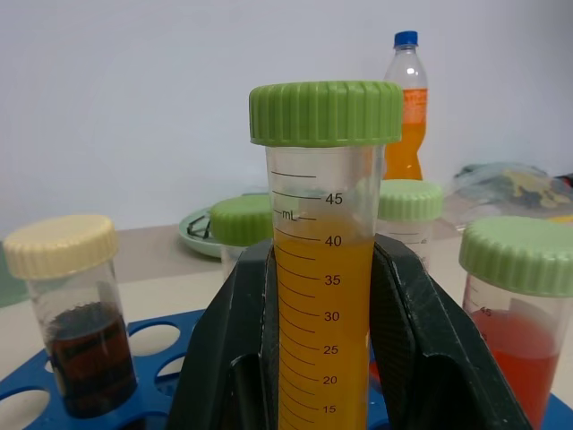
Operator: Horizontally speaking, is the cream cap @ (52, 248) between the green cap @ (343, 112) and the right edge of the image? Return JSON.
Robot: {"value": "no"}
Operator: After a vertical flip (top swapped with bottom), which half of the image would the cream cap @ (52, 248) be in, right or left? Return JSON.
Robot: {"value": "left"}
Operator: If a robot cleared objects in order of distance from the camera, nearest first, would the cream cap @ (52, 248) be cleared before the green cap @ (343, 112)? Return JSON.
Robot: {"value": "no"}
